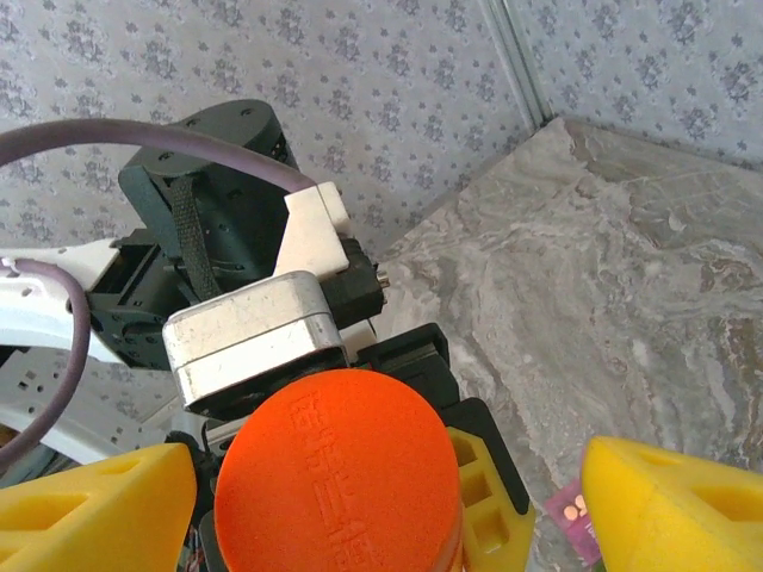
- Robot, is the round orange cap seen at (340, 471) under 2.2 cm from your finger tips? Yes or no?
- yes
